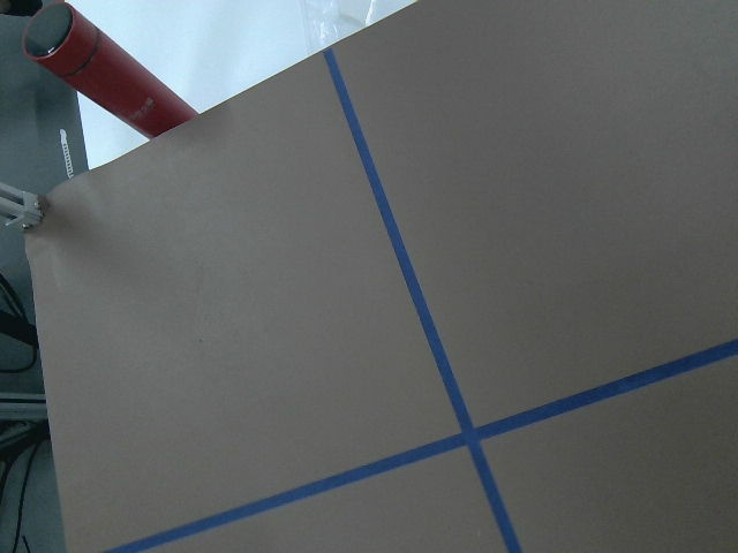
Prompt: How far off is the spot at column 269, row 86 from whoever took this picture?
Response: 0.532 m

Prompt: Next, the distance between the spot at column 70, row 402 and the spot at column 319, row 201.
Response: 0.311 m

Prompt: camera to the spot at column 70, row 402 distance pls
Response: 0.518 m

